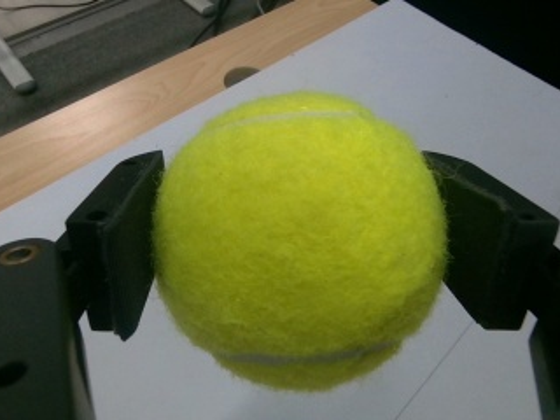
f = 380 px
1. Is it the case that the surface at (277, 58) is closer to the camera than the surface at (555, 356)? Write 1 for yes and 0 for no.
0
2. What's the camera-distance offset of the surface at (11, 46) beyond the surface at (527, 139)? Answer in a sentence.
I'd say 103.8 cm.
3. Let me know the depth of the surface at (140, 335). Tell me briefly.
Depth: 24.8 cm.
4. Let me check the distance from the surface at (140, 335) to the surface at (277, 58). Answer in a sentence.
They're about 34.8 cm apart.
5. Does the surface at (538, 342) lie farther from the camera than the surface at (221, 387)? Write 1 for yes and 0 for no.
0
6. Measure the surface at (221, 387) to the surface at (538, 342), straight line. Answer in a sentence.
I get 20.1 cm.
